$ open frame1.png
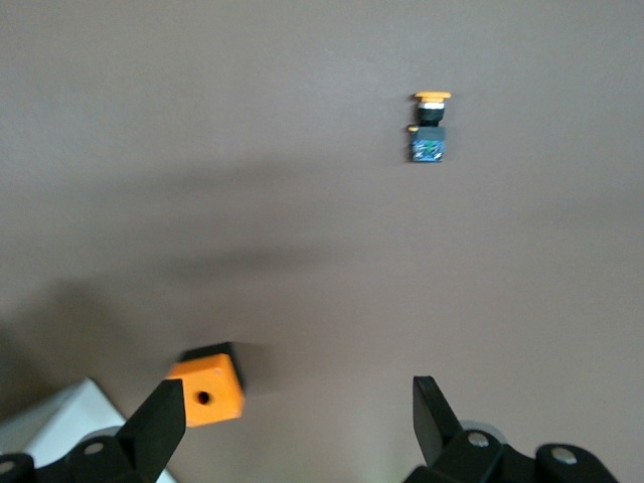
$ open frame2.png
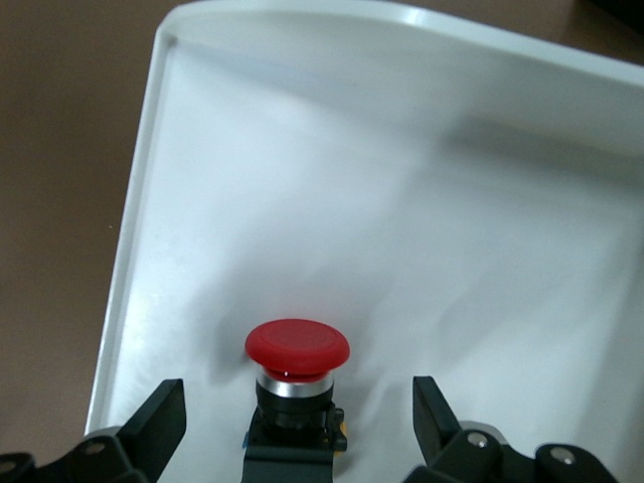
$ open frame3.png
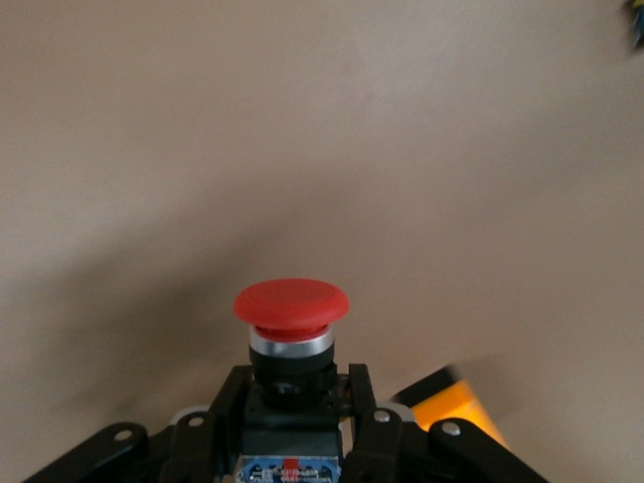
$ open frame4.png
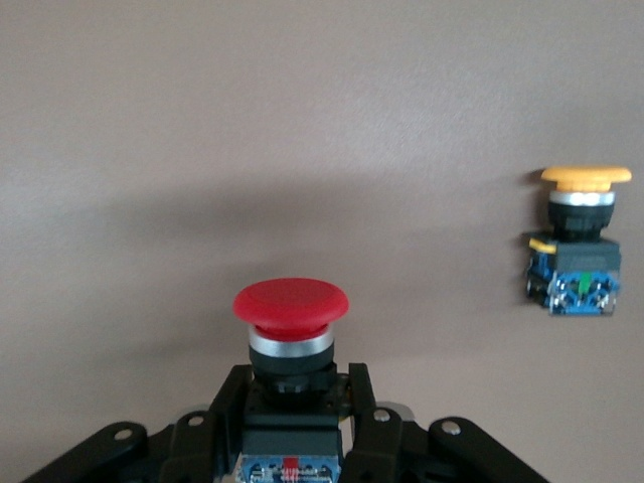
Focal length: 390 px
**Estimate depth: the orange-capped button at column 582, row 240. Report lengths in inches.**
7.8 inches

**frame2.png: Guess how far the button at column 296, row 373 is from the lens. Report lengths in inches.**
7.0 inches

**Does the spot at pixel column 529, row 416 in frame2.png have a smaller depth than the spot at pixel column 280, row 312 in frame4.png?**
no

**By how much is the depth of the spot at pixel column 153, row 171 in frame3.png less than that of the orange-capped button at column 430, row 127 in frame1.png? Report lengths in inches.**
3.2 inches

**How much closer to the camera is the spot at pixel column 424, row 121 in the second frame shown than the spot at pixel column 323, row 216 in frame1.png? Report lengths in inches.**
11.6 inches

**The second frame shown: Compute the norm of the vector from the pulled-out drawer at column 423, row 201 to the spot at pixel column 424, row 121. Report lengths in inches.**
1.6 inches

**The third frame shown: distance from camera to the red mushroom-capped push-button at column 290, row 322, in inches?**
4.7 inches

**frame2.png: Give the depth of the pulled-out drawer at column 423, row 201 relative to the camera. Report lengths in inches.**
8.0 inches

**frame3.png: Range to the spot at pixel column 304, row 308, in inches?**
4.9 inches

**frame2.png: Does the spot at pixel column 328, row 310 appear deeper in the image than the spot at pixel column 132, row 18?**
no

